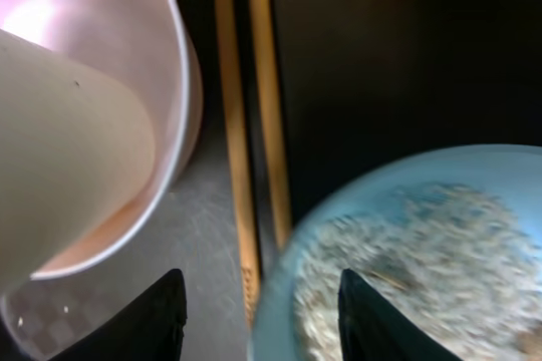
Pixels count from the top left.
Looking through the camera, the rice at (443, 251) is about one hundred twenty-six millimetres away.
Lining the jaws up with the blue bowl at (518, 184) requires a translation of ninety-four millimetres right and twenty-one millimetres up.
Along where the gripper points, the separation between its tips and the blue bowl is thirty-five millimetres.
